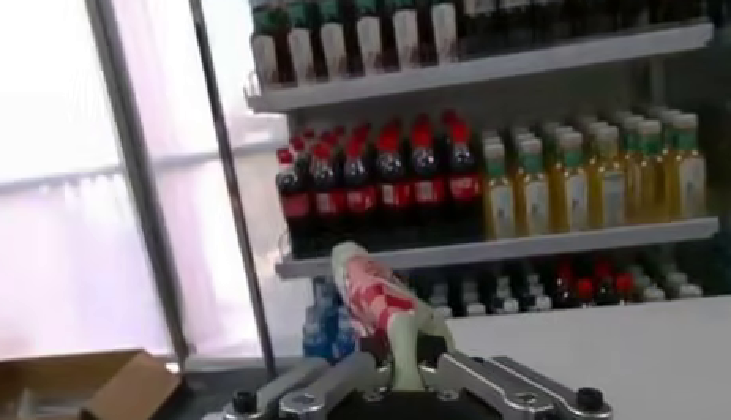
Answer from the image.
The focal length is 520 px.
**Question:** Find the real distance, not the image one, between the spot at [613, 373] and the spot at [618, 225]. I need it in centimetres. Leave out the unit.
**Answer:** 63.5

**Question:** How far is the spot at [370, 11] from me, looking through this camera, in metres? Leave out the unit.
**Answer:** 1.036

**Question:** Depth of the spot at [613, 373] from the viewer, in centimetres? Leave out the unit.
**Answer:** 46.9

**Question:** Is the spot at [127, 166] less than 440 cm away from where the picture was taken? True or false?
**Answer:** true

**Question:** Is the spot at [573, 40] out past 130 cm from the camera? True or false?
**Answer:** false

